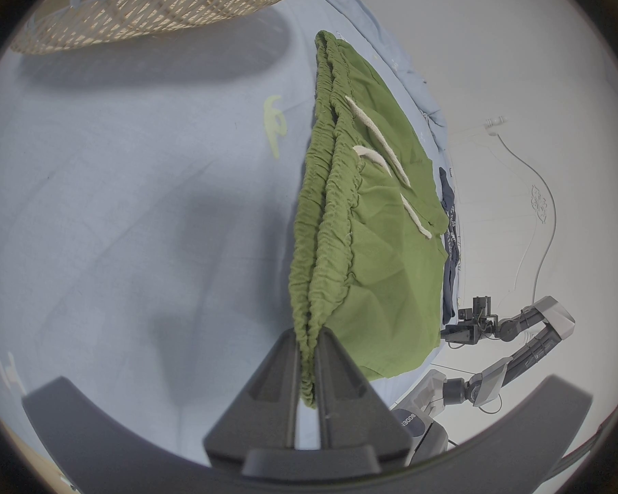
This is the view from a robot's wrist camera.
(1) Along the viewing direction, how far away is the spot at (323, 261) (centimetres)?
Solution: 9 centimetres.
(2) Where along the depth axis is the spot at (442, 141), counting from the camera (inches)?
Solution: 28 inches.
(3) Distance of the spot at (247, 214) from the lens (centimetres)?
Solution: 10 centimetres.
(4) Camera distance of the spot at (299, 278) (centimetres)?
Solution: 9 centimetres.
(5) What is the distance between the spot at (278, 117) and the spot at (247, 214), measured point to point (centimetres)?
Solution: 8 centimetres.
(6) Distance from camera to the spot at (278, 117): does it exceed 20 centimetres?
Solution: No.
